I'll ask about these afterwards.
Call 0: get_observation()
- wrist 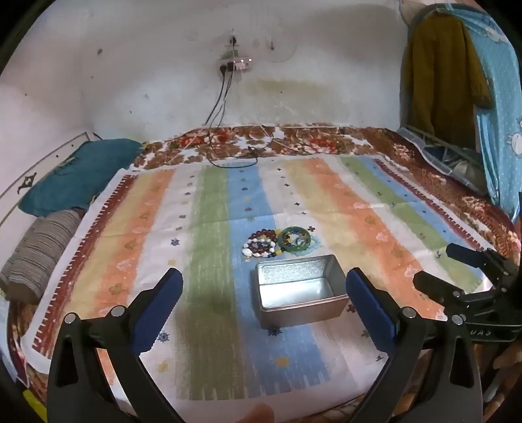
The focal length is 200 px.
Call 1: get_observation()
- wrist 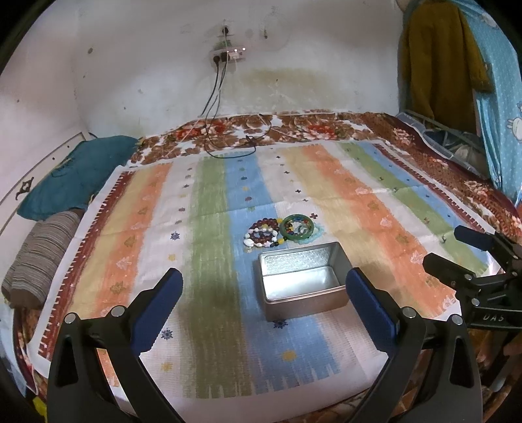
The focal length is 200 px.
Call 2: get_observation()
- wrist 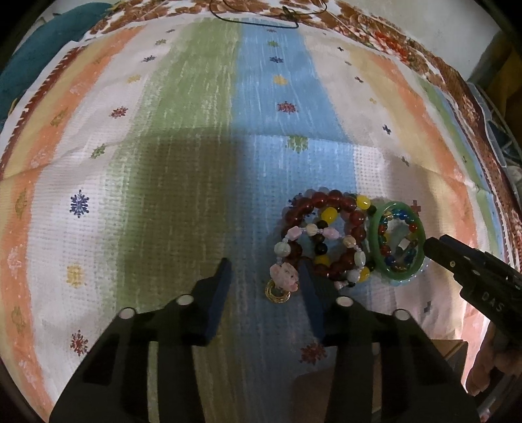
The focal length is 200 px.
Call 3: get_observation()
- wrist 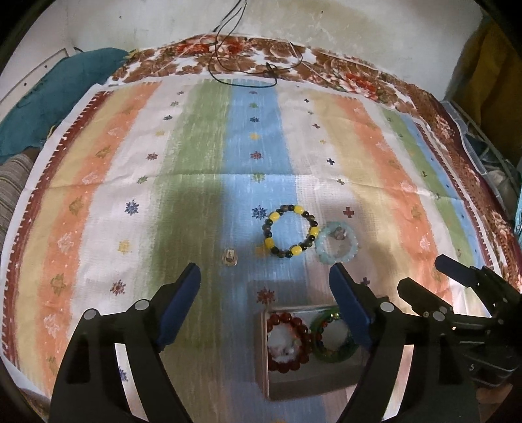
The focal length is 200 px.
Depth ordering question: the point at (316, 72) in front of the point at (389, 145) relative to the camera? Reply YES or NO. NO
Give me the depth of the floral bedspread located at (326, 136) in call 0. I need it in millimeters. 1021 millimetres
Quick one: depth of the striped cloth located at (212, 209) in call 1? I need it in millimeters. 523 millimetres
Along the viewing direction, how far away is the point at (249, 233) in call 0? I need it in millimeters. 483 millimetres
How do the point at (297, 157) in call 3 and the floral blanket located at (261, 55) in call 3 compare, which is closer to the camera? the point at (297, 157) in call 3
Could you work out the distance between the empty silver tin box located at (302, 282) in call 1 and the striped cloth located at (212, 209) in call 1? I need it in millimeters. 308 millimetres
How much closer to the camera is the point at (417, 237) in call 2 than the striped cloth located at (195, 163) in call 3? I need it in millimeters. 158 millimetres
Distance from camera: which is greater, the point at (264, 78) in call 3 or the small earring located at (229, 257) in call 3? the point at (264, 78) in call 3
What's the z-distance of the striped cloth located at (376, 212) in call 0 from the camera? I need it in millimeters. 554 millimetres
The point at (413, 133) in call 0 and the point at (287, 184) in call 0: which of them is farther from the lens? the point at (413, 133) in call 0
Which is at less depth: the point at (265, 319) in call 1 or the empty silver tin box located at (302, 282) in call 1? the point at (265, 319) in call 1
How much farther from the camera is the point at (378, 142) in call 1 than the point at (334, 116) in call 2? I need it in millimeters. 707 millimetres
